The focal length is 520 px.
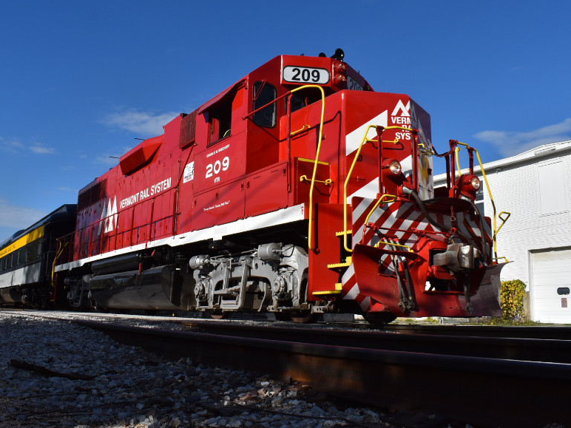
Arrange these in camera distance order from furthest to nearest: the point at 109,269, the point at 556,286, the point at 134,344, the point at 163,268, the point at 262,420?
the point at 556,286 → the point at 109,269 → the point at 163,268 → the point at 134,344 → the point at 262,420

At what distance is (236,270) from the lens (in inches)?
284

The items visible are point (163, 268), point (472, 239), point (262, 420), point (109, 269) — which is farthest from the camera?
point (109, 269)

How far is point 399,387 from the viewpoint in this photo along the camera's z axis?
267 centimetres

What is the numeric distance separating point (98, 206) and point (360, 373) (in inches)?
457

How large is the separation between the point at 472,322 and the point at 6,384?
35.1 ft

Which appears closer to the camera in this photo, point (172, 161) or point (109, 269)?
point (172, 161)

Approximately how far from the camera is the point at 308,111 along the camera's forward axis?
22.5 ft

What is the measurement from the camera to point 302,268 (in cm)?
620

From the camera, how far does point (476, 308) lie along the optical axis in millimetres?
5717

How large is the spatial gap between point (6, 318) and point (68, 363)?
4.83 meters

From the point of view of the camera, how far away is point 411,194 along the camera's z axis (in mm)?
5535

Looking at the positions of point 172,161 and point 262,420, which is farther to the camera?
point 172,161

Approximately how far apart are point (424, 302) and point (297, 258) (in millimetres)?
1568

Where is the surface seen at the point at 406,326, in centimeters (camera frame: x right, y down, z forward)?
(153, 142, 673)

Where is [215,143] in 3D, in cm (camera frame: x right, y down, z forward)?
(-105, -106, 777)

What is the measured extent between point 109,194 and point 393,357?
440 inches

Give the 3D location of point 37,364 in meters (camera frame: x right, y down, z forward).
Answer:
(-1.93, 1.17, 4.01)

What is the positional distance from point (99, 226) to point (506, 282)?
1110 centimetres

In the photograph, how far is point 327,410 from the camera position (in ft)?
8.81

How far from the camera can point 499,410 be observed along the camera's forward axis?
89.6 inches

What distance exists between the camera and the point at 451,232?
5857mm

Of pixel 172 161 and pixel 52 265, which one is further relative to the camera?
pixel 52 265
